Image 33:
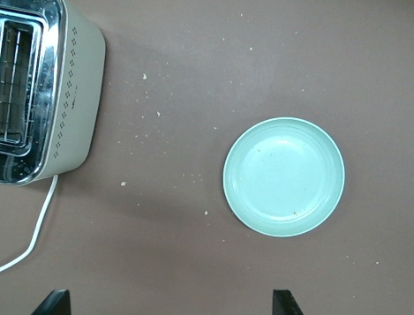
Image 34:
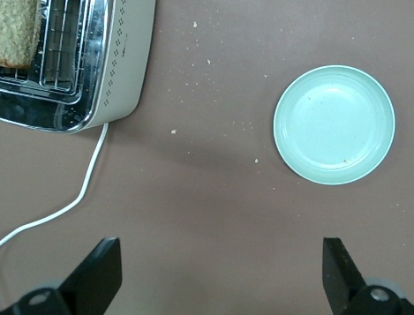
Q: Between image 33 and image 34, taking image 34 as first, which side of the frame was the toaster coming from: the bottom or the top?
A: the top
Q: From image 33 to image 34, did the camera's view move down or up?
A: down
